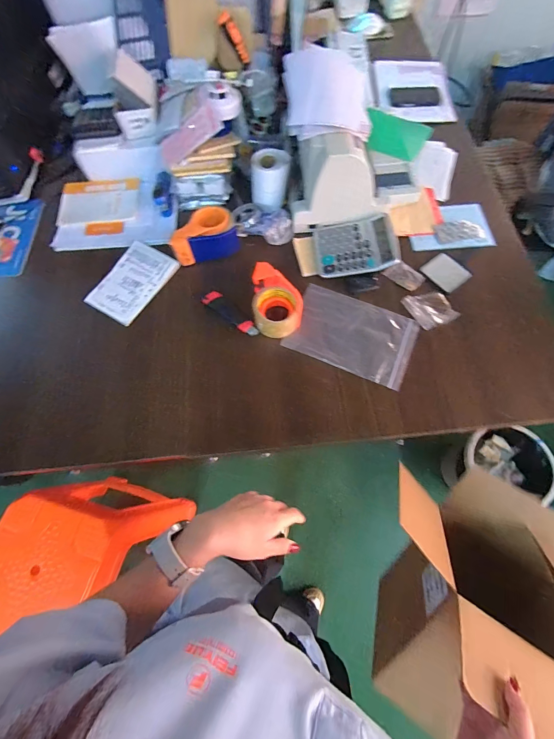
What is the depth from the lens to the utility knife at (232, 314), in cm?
68.9
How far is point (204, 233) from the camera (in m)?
0.70
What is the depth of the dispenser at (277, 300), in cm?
66.8
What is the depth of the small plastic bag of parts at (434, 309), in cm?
68.2
